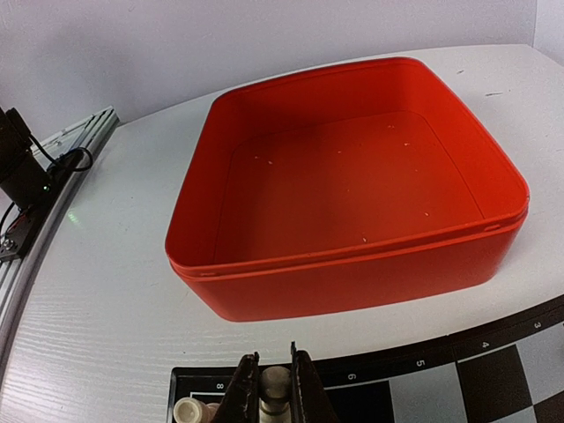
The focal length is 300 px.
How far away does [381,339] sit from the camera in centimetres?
14.0

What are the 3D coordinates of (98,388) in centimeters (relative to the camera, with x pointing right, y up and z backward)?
(-11.9, -11.8, -15.5)

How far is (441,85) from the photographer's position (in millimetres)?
183

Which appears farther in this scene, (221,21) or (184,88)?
(184,88)

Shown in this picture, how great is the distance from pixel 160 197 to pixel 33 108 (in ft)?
1.410

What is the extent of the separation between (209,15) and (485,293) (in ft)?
1.407

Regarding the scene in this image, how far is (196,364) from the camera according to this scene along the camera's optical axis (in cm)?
15.7

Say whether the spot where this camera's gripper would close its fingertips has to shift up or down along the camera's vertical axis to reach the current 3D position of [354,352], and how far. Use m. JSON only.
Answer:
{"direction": "down", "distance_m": 0.020}

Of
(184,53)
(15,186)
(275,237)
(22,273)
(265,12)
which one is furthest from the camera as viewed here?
(184,53)

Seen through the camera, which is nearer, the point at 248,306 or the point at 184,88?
the point at 248,306

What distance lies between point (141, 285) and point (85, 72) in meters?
0.400

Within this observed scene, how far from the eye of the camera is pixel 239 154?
0.917ft

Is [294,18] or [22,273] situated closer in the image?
[22,273]

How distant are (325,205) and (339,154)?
0.057m

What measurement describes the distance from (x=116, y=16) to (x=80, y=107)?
187 millimetres

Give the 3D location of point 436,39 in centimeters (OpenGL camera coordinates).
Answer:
(24.6, 26.3, -36.6)

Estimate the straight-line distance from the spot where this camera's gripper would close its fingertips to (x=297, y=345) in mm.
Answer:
62

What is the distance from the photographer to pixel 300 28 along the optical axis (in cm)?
36.5

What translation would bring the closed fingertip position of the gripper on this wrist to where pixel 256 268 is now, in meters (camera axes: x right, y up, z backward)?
(-0.007, 0.028, -0.032)

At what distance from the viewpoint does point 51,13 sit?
1.028ft

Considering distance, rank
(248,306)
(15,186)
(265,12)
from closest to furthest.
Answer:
(248,306) < (15,186) < (265,12)

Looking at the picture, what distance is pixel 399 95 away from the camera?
0.825 feet

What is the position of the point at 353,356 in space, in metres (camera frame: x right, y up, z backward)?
(0.036, -0.067, -0.126)

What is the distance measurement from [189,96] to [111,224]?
257 mm

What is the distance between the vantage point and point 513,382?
0.297ft

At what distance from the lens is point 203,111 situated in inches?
14.97

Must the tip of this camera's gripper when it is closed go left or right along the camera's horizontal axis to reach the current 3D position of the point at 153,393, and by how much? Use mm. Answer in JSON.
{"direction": "left", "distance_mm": 72}
